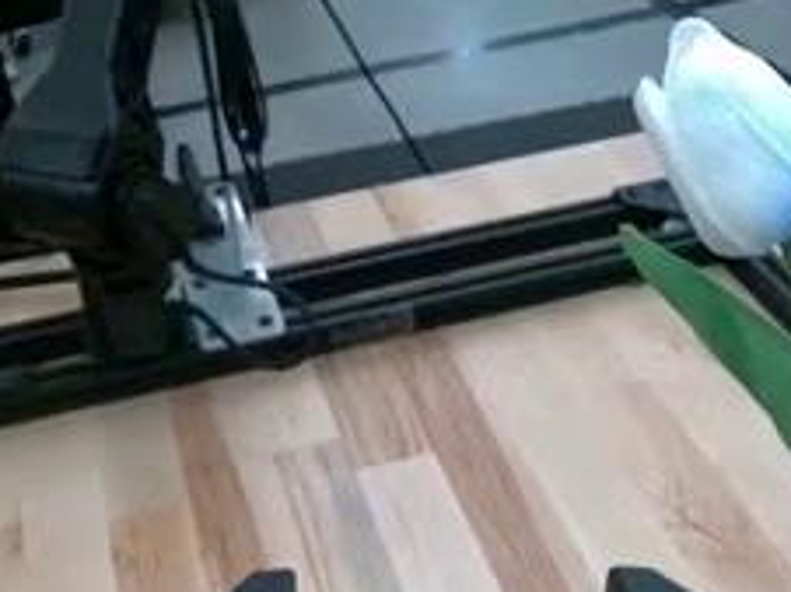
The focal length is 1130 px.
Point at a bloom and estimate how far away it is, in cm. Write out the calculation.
Position in the image: (729, 124)
Edge pixels: (680, 23), (786, 236)
Size in the image = sqrt((786 - 680)^2 + (236 - 23)^2) = 238 px
Actual size: about 4.9 cm
Distance = focal length * actual size / size in the image = 1130 * 4.9 / 238 = 23.3 cm
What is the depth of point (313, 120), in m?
3.09
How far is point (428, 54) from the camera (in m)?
3.37
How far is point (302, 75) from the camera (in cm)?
333.3
